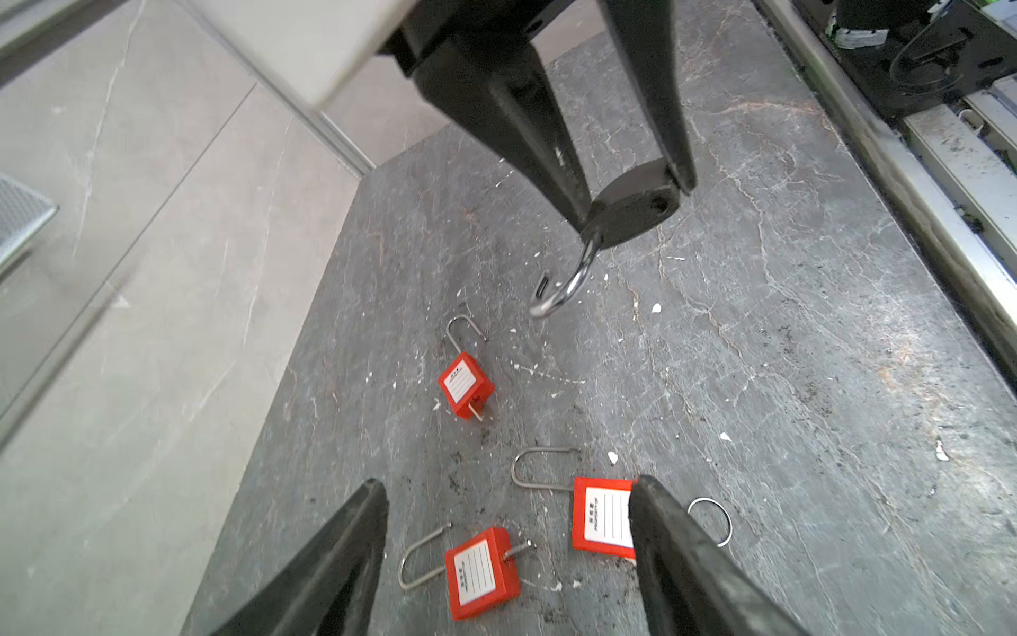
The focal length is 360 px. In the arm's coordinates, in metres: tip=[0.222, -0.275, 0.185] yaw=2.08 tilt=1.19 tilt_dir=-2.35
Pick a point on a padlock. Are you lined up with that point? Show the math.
Padlock: at (467, 387)
Spot straight below the gripper: (672, 546)
Offset right in the picture: about -0.139 m
Offset up in the picture: about 0.119 m
Picture right, in the arm's axes = (cos(yaw), sin(yaw)) = (cos(2.08), sin(2.08)) = (-0.487, 0.873)
Picture up, in the arm's axes = (-sin(yaw), cos(yaw)) = (-0.873, -0.487)
Move = offset right * picture right + offset up * picture up = -0.139 * (-0.487, 0.873) + 0.119 * (-0.873, -0.487) = (-0.036, -0.179) m
Target = tip + move = (0.222, -0.275) + (-0.036, -0.179) = (0.186, -0.454) m
Distance to move = sqrt((-0.036)^2 + (-0.179)^2) = 0.183 m
Lined up (within 0.02 m)? 0.183 >= 0.02, so no
